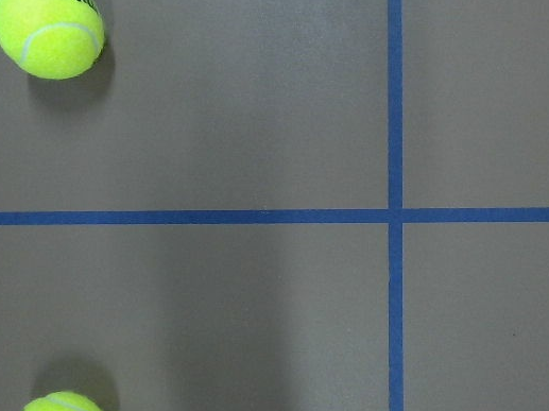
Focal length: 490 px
1. What is the distance between the camera and pixel column 279, row 226?
36.1 cm
2. What's the 3D distance pixel column 71, row 121 to pixel column 106, row 273?
11.9 cm
3. How distant is pixel column 107, row 91 from pixel column 514, row 193?
30.8 cm
4. Estimate how far from the lens pixel column 34, row 192 is.
37.5 cm
